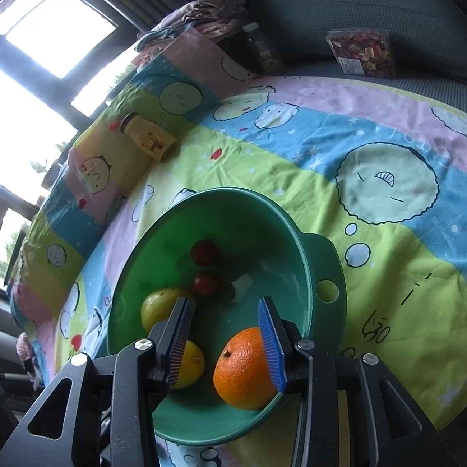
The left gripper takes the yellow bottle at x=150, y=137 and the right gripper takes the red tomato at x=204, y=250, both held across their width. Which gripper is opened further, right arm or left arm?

Left arm.

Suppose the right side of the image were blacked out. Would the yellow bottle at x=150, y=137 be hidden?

No.

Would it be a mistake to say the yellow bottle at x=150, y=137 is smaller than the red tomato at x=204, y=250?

Yes.

